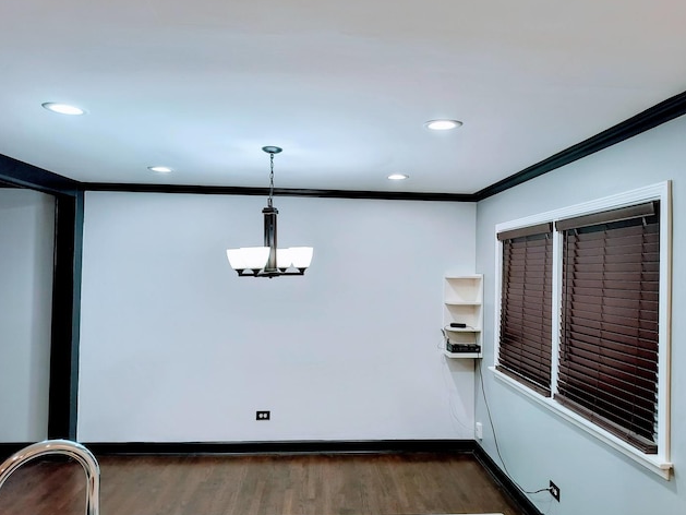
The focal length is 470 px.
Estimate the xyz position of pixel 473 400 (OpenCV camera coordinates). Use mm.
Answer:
(1261, 1381, 4514)

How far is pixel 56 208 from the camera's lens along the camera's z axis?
4203mm

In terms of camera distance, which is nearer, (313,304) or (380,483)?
(380,483)

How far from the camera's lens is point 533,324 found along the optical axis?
3389 mm

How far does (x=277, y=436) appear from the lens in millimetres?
4385

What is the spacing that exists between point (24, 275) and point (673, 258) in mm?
4803

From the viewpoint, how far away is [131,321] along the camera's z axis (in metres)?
4.31

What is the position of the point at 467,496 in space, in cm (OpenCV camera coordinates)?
(95, 182, 357)

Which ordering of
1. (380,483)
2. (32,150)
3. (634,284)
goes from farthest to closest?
(380,483)
(32,150)
(634,284)

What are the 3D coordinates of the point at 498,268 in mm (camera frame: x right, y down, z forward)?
(1324, 97, 3974)

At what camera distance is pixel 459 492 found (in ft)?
11.9

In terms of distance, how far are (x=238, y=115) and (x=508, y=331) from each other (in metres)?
2.73

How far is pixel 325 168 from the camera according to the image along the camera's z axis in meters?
3.50

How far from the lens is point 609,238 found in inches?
99.6

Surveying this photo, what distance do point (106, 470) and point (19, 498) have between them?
62cm

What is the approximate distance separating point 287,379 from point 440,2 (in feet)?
12.2

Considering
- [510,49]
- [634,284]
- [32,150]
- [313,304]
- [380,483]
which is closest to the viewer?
[510,49]

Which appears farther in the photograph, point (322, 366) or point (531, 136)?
point (322, 366)

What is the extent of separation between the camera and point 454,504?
11.3 ft

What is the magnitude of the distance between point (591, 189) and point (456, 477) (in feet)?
8.52

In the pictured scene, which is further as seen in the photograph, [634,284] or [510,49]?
[634,284]

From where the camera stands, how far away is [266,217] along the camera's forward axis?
9.62 ft

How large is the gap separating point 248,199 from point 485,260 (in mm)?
2272
